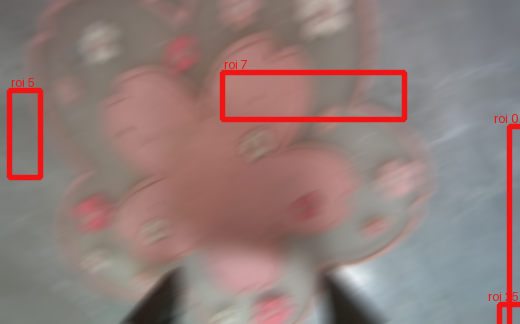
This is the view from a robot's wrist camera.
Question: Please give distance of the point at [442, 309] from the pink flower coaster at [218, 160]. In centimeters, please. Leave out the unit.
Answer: 12.6

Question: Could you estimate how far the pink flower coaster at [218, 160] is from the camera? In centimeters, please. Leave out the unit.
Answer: 8.0

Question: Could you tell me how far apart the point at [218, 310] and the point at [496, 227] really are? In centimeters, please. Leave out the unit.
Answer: 12.8

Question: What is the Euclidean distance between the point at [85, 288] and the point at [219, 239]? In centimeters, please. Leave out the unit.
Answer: 7.5

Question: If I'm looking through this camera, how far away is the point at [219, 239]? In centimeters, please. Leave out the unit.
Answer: 8.9

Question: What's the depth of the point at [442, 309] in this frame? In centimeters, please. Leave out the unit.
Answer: 10.5

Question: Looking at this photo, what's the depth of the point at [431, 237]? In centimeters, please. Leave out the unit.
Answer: 9.4

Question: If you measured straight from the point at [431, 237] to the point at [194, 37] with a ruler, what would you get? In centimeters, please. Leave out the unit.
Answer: 12.2

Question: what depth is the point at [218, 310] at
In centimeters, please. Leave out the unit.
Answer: 10.1

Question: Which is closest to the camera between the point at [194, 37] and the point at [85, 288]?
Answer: point at [194, 37]

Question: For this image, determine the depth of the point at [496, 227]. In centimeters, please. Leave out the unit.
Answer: 9.3

